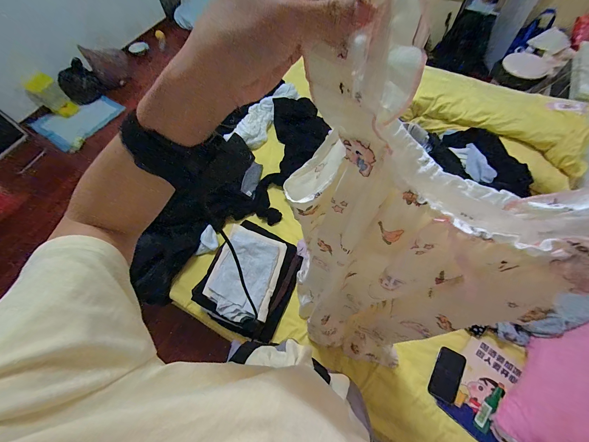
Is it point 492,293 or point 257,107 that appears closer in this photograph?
point 492,293

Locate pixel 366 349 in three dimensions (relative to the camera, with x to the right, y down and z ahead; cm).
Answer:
(22.6, 40.6, 81.1)

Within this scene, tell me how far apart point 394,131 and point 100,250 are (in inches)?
11.18

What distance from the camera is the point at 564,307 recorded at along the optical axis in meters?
0.801

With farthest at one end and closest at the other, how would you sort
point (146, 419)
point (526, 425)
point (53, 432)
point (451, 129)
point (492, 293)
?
point (451, 129), point (526, 425), point (492, 293), point (146, 419), point (53, 432)

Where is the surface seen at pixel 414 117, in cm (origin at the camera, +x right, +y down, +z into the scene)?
(50.8, -44.0, 109.1)

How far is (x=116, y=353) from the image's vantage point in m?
0.205

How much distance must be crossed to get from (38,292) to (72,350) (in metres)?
0.051

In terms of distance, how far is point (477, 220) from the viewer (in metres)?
0.253

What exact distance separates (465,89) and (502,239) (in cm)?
119.1

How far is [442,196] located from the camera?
0.854 feet

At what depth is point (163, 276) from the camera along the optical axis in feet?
3.213

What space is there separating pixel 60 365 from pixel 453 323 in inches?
16.08

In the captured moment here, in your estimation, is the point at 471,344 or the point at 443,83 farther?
the point at 443,83

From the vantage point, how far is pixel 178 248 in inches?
39.00

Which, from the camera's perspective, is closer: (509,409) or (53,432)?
(53,432)

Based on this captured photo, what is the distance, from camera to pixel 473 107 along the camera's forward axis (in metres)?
1.023

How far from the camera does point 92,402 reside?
177 mm

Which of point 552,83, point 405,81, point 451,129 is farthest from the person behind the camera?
point 552,83

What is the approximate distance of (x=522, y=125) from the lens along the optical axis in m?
0.957

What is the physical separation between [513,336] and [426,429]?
0.398 m

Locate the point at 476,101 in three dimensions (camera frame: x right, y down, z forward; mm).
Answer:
(726, -475, 1025)

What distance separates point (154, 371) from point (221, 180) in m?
0.879
